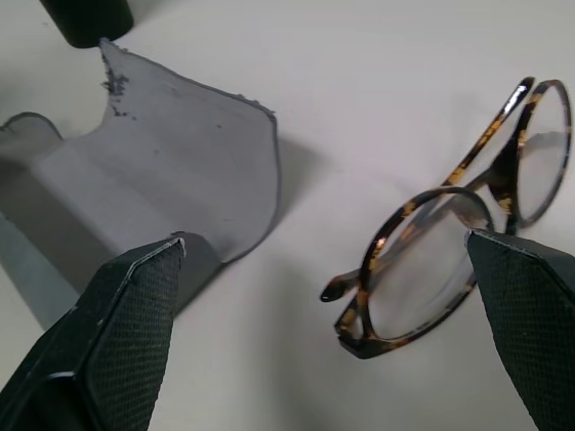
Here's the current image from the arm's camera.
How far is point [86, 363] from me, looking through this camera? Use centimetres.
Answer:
5.6 centimetres
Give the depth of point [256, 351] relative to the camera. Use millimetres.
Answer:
136 millimetres
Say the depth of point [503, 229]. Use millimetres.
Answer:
151 millimetres
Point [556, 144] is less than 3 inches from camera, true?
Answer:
No
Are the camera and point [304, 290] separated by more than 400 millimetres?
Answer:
No
